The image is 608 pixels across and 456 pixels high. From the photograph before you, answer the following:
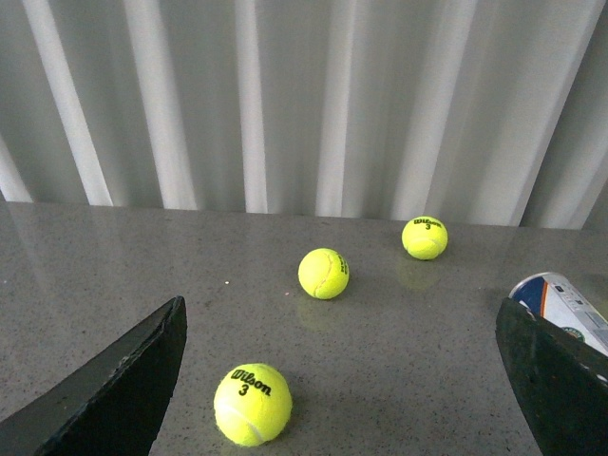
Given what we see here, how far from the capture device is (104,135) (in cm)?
63.9

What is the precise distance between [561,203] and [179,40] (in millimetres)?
714

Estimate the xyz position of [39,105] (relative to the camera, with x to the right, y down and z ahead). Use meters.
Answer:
(-0.446, -0.216, 0.633)

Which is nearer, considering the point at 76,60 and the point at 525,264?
the point at 76,60

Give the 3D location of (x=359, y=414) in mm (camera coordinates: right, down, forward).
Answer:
(55, 177, 369)

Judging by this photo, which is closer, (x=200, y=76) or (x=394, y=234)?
(x=200, y=76)

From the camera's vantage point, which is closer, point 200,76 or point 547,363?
point 547,363

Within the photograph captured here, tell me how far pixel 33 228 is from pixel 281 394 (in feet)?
1.776

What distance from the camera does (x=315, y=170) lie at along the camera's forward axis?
0.678 m

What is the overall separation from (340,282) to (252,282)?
0.129 m

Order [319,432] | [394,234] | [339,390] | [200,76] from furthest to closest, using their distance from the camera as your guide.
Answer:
[394,234] > [200,76] > [339,390] > [319,432]

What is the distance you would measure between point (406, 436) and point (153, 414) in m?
0.333

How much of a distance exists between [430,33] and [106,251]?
0.585m

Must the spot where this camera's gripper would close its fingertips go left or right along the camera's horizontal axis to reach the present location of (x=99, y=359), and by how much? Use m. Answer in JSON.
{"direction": "left", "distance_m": 0.049}

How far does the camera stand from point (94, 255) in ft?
1.868

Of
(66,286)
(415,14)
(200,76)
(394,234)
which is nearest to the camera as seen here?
(66,286)

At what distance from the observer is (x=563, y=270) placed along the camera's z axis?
0.609m

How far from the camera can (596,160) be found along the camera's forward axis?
63.0cm

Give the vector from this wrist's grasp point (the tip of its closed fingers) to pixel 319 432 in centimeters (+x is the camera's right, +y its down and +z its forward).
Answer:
(0.6, 16.3, 24.9)

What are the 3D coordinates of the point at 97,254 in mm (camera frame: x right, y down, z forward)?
(-313, 31, 572)

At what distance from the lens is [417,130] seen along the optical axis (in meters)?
0.627

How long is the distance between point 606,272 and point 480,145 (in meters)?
0.288

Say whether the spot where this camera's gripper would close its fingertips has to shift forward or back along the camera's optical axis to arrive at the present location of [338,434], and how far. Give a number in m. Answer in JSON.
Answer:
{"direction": "forward", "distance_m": 0.248}

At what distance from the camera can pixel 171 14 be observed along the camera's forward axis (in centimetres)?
53.7

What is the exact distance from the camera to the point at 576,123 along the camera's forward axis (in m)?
0.620

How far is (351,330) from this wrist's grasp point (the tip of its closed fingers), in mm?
381

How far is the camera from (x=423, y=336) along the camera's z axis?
0.463m
